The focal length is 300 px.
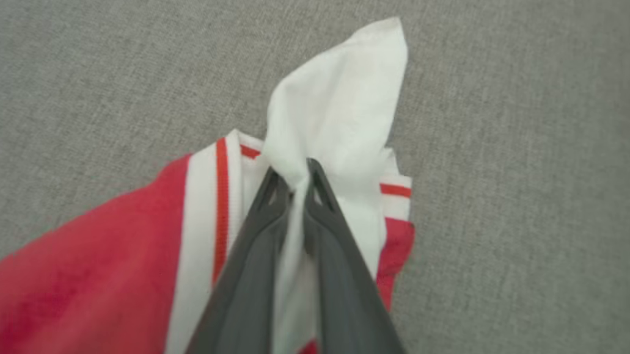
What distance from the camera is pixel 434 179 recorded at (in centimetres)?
11.4

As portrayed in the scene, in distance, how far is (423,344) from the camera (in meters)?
0.104

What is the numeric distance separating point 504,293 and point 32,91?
0.197 meters

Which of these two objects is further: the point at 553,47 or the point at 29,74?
the point at 553,47

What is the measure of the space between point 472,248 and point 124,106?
14.0 centimetres

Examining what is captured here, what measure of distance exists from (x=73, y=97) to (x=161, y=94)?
0.121 ft

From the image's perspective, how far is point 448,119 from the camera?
0.392ft

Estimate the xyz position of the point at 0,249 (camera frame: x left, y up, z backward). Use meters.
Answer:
(0.113, -0.027, -0.095)

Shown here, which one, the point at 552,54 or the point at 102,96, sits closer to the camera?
the point at 102,96

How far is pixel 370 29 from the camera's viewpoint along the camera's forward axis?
0.117 meters

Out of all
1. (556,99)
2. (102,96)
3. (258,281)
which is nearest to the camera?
(258,281)

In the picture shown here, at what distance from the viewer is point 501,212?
4.56 inches

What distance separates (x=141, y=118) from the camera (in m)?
0.108

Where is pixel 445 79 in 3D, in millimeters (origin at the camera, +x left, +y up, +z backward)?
(-53, 40, -123)

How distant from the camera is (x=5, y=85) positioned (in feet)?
0.352

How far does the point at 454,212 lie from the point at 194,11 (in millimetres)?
132

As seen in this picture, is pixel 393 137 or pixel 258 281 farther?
pixel 393 137

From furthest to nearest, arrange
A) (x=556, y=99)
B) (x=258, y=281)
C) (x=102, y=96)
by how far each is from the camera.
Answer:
(x=556, y=99) → (x=102, y=96) → (x=258, y=281)

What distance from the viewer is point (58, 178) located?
0.332ft

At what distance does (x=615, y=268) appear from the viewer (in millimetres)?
121

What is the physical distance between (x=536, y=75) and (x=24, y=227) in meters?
0.211

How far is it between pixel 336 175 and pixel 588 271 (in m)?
0.102

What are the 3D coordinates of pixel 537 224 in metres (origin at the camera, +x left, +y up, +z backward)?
(-0.082, -0.017, -0.117)
